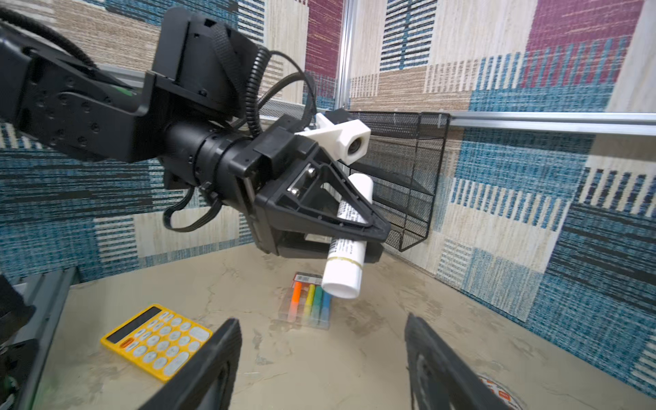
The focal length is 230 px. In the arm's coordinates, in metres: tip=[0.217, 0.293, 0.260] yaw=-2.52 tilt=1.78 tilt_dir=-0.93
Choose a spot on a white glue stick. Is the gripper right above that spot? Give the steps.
White glue stick: pixel (342, 272)
Where the gripper would land: below the image
Gap right in the image: about 0.013 m
Gap up in the image: about 0.050 m
Image right, in the arm's axes = (cos(yaw), sin(yaw)) = (cos(-2.52), sin(-2.52)) = (-0.813, -0.582)
Image up, in the arm's axes = (-sin(yaw), cos(yaw)) = (0.582, -0.813)
Move = gap right * image right + gap up * image up = 0.013 * (-0.813, -0.582) + 0.050 * (0.582, -0.813) = (0.019, -0.048) m
New position = tip + move = (0.217, 0.293) + (0.019, -0.048) = (0.236, 0.245) m
Distance to move = sqrt(0.019^2 + (-0.048)^2) = 0.052 m
Lined up (within 0.02 m)? 0.052 >= 0.02, so no
